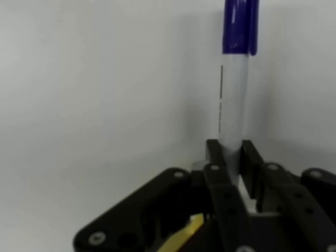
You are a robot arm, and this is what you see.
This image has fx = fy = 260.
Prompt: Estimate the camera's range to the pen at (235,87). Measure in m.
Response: 0.144 m

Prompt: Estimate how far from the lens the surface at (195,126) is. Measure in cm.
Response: 19.4 cm

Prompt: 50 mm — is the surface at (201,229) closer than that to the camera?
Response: no

